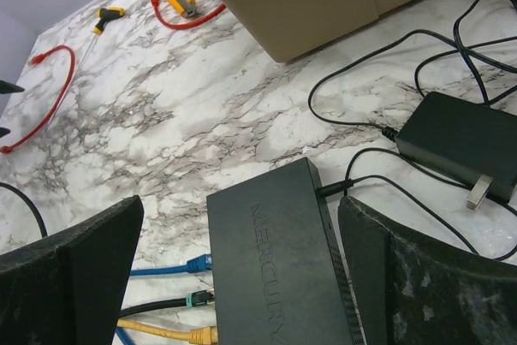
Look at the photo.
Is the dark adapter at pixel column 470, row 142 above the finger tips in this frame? yes
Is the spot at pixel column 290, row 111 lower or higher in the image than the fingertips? higher
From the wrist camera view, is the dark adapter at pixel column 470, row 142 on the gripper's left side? no
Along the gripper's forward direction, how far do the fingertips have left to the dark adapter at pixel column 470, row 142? roughly 0.059 m
